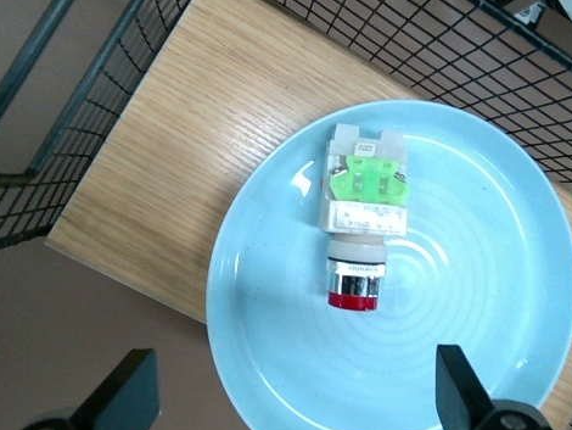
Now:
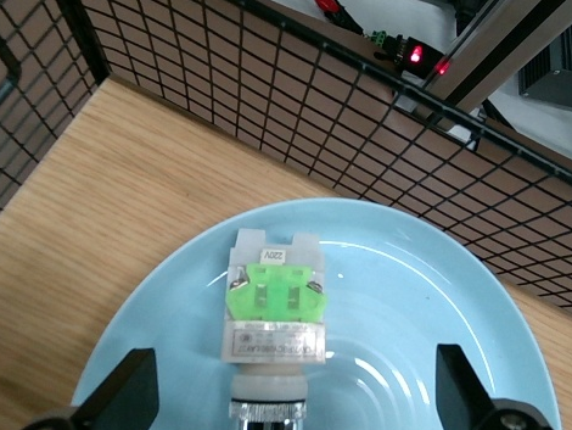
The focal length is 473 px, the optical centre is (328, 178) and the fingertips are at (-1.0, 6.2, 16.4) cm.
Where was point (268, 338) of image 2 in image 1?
[363, 216]
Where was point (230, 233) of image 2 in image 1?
[327, 126]
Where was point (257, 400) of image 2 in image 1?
[349, 260]
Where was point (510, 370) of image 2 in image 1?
[544, 251]
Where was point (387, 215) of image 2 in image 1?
[460, 117]
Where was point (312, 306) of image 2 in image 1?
[397, 193]
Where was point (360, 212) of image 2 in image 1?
[437, 113]
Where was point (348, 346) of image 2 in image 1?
[417, 223]
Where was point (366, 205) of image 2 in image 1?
[443, 107]
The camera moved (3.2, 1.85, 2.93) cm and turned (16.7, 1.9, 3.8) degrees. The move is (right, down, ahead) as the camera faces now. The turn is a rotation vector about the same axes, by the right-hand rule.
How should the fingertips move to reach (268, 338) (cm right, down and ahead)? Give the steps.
Match in image 1: (363, 216)
Lens distortion: small
With the camera's turn undone = (363, 216) rotated by (-16.7, -1.9, -3.8) degrees = (356, 360)
Shift in x = 356 - 268 = 88 px
Pixels from centre = 356 - 328 = 28 px
Depth = (focal length * move right - pixels from centre * move ahead) / shift = (473 * 3.2 - 28 * 2.93) / 88 = (1513.6 - 82.04) / 88 = 1431.56 / 88 = 16.3 cm
Right of the camera = (x - centre x) * depth / focal length = (268 - 328) * 16.3 / 473 = -2.1 cm
Down from the camera = (y - centre y) * depth / focal length = (338 - 178) * 16.3 / 473 = 5.5 cm
From the fingertips = (right, down, depth) - fingertips = (-2.1, 5.5, 16.3) - (-1.0, 6.2, 16.4) = (-1.1, -0.7, -0.1) cm
Would the fingertips close on that exact spot? yes
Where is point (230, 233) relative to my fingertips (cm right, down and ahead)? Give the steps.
Match in image 1: (327, 126)
Lens distortion: small
With the camera's turn undone = (327, 126) rotated by (-16.7, -1.9, -3.8) degrees = (312, 266)
Shift in x = 312 - 230 = 82 px
Pixels from centre = 312 - 328 = -16 px
Depth = (focal length * move right - pixels from centre * move ahead) / shift = (473 * 3.2 - (-16) * 2.93) / 82 = (1513.6 - (-46.88)) / 82 = 1560.48 / 82 = 19.0 cm
Right of the camera = (x - centre x) * depth / focal length = (230 - 328) * 19.0 / 473 = -3.9 cm
Down from the camera = (y - centre y) * depth / focal length = (233 - 178) * 19.0 / 473 = 2.2 cm
From the fingertips = (right, down, depth) - fingertips = (-3.9, 2.2, 19.0) - (-1.0, 6.2, 16.4) = (-2.9, -4.0, 2.6) cm
Would the fingertips close on that exact spot? no
